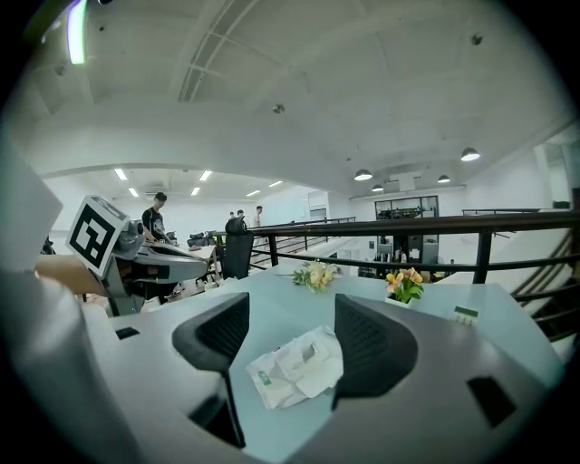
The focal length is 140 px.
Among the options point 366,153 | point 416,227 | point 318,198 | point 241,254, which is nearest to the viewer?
point 416,227

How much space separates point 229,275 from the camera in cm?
124.9

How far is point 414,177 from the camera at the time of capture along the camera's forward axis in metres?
4.078

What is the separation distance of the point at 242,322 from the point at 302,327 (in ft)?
1.108

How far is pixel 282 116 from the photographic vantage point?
2520 mm

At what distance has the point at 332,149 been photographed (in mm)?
3797

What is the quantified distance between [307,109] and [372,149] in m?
2.560

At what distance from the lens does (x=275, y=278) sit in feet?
2.305

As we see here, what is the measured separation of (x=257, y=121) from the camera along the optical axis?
2457mm

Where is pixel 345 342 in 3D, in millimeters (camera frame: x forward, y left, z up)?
(69, -35, -71)

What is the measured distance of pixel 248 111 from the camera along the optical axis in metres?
2.258

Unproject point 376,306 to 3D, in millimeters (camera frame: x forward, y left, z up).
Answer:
(61, -46, -42)

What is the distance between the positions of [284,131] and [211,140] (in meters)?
1.747

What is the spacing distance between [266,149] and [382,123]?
2978 mm

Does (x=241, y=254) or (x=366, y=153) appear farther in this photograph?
(x=366, y=153)

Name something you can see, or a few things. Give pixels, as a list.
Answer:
- wet wipe pack (294, 367)

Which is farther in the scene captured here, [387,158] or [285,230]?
[387,158]

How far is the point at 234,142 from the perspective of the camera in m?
2.301
